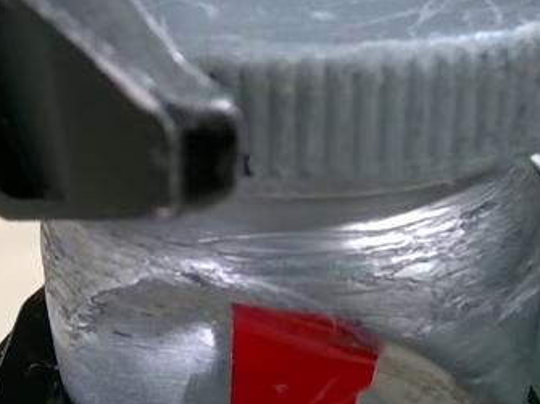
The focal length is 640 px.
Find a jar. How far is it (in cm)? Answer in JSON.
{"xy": [292, 359], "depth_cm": 5.5}
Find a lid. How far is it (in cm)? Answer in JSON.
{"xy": [371, 81], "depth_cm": 5.0}
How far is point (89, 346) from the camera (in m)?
0.06
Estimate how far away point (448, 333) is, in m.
0.06
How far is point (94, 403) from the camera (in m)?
0.06
